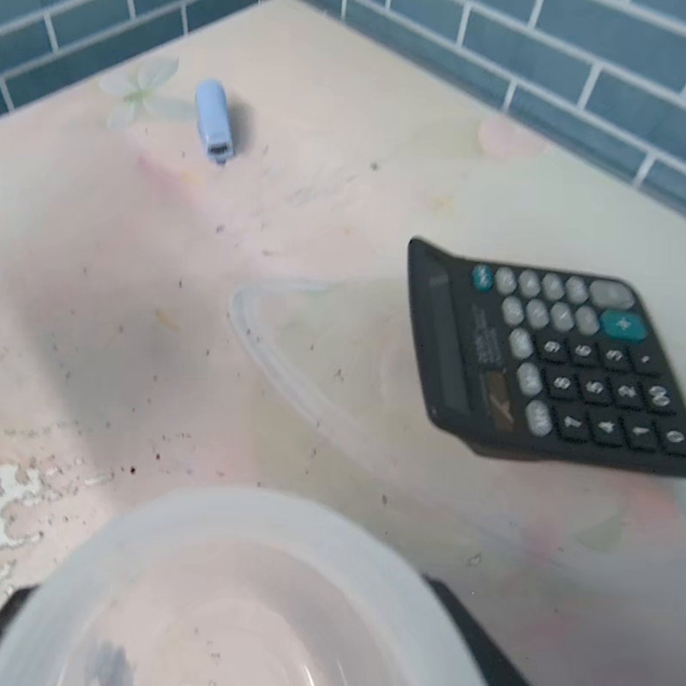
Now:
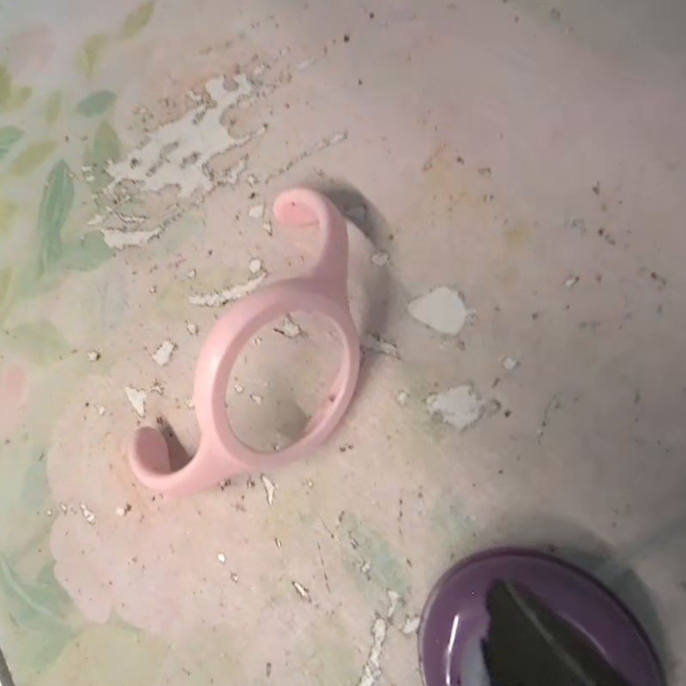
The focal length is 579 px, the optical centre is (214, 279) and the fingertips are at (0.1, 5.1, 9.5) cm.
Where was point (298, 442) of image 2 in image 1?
out of view
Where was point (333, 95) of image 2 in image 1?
[109, 524]
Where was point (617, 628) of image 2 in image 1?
out of view
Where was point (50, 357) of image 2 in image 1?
out of view
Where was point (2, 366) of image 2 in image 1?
out of view
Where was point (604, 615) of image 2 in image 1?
out of view
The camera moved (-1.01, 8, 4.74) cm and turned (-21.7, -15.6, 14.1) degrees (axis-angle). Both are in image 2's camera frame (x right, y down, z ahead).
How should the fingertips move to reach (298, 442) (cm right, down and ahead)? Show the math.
Match in image 1: out of view, so can't triangulate
Estimated depth ≈ 22.5 cm
Right of the camera ≈ 3.3 cm
Down from the camera ≈ 5.9 cm
From the fingertips = (right, down, depth) - fingertips = (3.3, 5.9, 22.5) - (0.1, 5.1, 9.5) = (3.2, 0.8, 13.0) cm
Between the fingers? no
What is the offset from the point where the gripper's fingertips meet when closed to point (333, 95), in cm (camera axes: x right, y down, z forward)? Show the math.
Match in image 1: (109, 524)
Lens distortion: small, but non-square pixels can throw off triangulation
Estimated depth ≈ 27.4 cm
Right of the camera ≈ 5.7 cm
Down from the camera ≈ -8.1 cm
From the fingertips = (right, down, depth) - fingertips = (5.7, -8.1, 27.4) - (0.1, 5.1, 9.5) = (5.6, -13.2, 17.9) cm
Between the fingers? no
